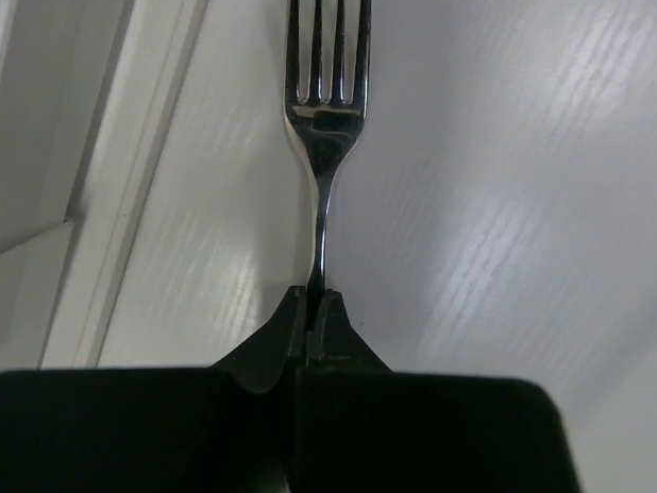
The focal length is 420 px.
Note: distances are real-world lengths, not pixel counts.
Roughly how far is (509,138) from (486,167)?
0.038ft

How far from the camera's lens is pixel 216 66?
130 millimetres

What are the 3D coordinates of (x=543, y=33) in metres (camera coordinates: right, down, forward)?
(0.066, -0.065, 0.127)

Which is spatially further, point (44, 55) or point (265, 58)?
point (265, 58)

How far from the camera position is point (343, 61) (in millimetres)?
127

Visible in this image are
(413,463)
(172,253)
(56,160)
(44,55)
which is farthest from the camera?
(172,253)

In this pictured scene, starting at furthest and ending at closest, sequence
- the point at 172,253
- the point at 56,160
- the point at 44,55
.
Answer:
the point at 172,253 > the point at 56,160 > the point at 44,55

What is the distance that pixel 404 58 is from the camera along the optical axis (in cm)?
12.9

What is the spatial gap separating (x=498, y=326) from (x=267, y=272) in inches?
3.46

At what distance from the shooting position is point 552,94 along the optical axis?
13.2 cm

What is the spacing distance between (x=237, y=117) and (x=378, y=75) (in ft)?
0.15

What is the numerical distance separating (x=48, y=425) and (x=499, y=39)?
0.473ft

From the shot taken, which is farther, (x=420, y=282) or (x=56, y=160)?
(x=420, y=282)

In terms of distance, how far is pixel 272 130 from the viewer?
0.14 meters

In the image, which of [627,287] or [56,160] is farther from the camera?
[627,287]

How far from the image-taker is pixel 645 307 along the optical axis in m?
0.15

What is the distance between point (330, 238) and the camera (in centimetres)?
14.5

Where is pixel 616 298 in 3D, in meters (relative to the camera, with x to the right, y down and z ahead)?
(0.107, 0.019, 0.152)

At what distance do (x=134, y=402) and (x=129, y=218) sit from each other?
125 mm

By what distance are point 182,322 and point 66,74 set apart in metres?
0.09

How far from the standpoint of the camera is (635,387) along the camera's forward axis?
0.16 m

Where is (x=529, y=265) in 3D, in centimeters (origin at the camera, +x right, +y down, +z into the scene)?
(7.2, 0.7, 14.8)

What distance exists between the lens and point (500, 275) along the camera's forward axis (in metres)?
0.15
